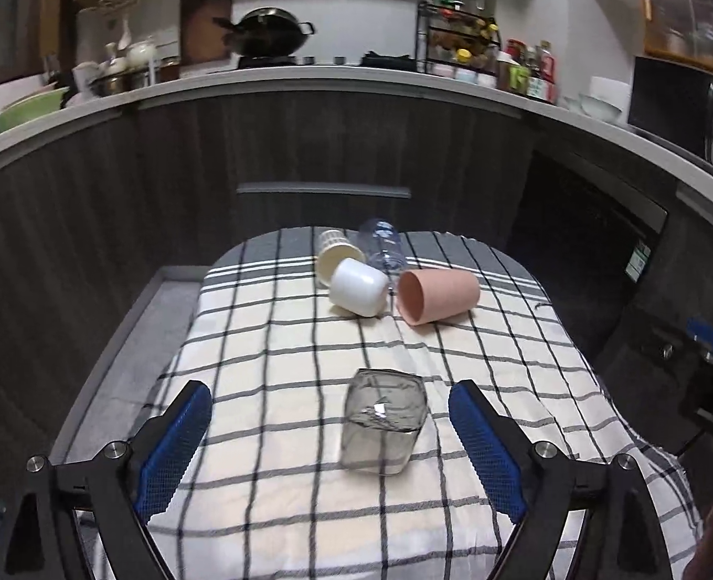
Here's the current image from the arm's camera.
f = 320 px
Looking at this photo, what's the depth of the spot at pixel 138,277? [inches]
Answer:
approximately 40.0 in
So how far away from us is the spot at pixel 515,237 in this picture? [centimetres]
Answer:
approximately 108.3 cm
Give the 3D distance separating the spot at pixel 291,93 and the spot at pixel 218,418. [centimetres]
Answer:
approximately 91.3 cm
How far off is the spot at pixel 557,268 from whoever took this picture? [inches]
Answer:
approximately 32.6 in
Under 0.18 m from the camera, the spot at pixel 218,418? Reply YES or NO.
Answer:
NO
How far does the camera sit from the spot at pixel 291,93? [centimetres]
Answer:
approximately 83.7 cm
